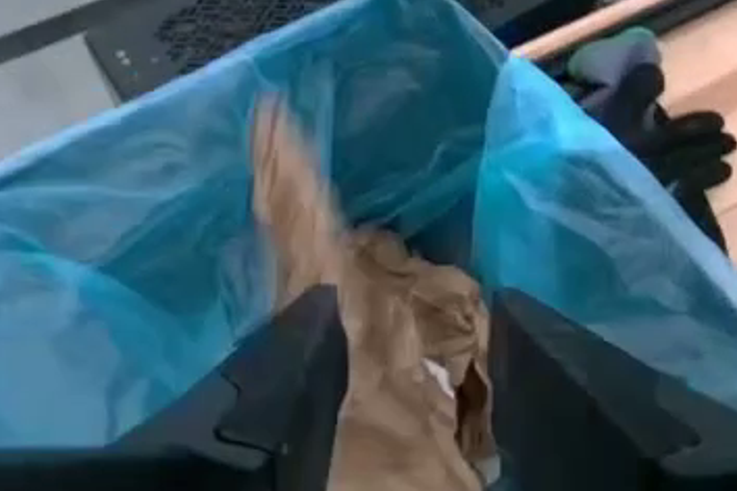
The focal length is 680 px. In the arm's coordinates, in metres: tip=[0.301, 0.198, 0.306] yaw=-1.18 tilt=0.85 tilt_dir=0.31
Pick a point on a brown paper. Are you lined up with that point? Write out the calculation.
Brown paper: pixel (411, 429)
Spot straight below the gripper: (353, 460)
Gap right in the image ≈ 0.020 m
Gap up in the image ≈ 0.010 m
Image right, in the arm's axes = (cos(yaw), sin(yaw)) = (cos(-1.18), sin(-1.18)) = (0.381, -0.925)
Image up, in the arm's axes = (-sin(yaw), cos(yaw)) = (0.925, 0.381)
Move = gap right × image right + gap up × image up = 0.020 × (0.381, -0.925) + 0.010 × (0.925, 0.381) = (0.017, -0.015) m
Goal = tip + move = (0.301, 0.198) + (0.017, -0.015) = (0.318, 0.183) m
Length of the move = √(0.017² + (-0.015)²) = 0.023 m
Lined up (within 0.02 m)? 0.023 ≥ 0.02, so no
